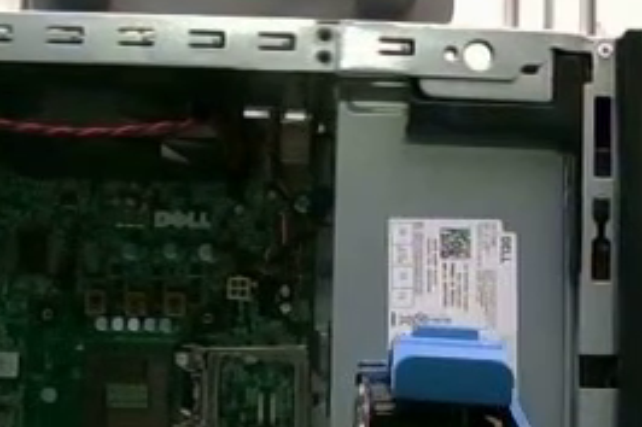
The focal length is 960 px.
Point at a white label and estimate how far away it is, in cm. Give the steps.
Pixel: (450, 273)
Edge pixels: (389, 291), (517, 291)
Size in the image = 517 - 389 = 128 px
Real size ~ 4.2 cm
Distance = focal length * real size / size in the image = 960 * 4.2 / 128 = 31.5 cm
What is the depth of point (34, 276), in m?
0.445
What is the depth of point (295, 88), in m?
0.322
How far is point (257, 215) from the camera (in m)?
0.452
